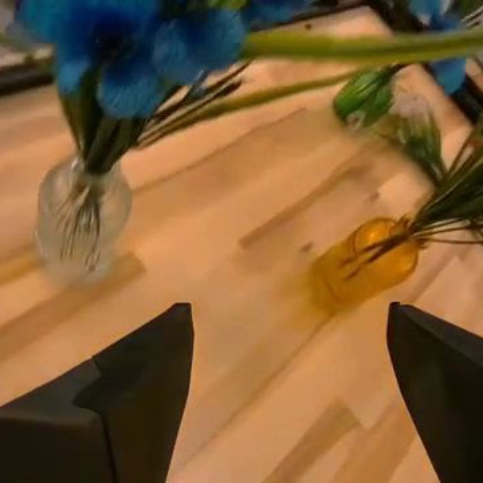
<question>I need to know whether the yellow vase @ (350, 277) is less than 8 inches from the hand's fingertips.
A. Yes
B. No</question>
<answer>B. No</answer>
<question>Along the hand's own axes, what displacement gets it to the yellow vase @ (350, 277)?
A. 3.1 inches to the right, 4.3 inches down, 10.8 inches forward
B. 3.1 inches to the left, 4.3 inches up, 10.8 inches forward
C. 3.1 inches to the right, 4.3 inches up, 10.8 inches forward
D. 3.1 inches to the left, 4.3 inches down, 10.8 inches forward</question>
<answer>A. 3.1 inches to the right, 4.3 inches down, 10.8 inches forward</answer>
